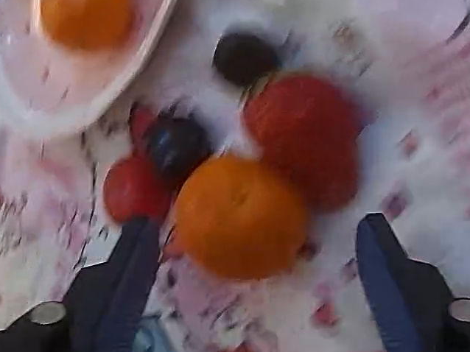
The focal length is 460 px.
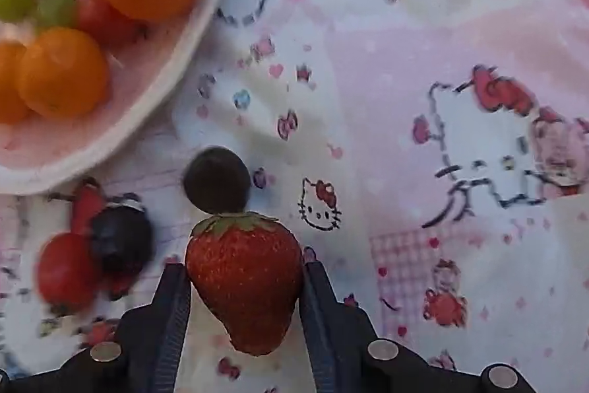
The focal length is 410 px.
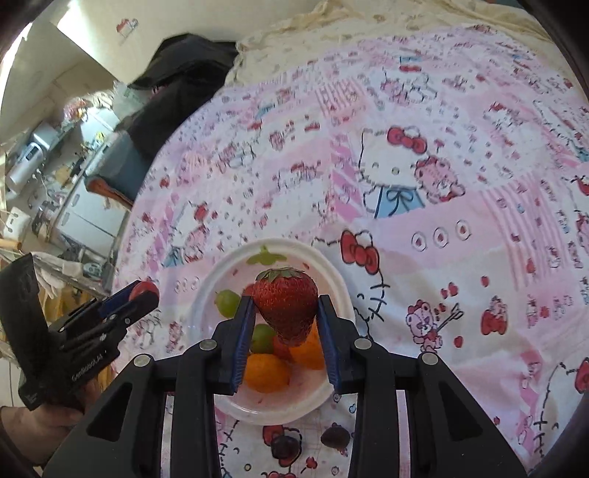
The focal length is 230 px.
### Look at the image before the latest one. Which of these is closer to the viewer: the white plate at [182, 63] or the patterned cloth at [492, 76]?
The patterned cloth

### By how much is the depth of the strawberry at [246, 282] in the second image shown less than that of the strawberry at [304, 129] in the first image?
25 mm

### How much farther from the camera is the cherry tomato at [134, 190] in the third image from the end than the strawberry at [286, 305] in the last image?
63 mm

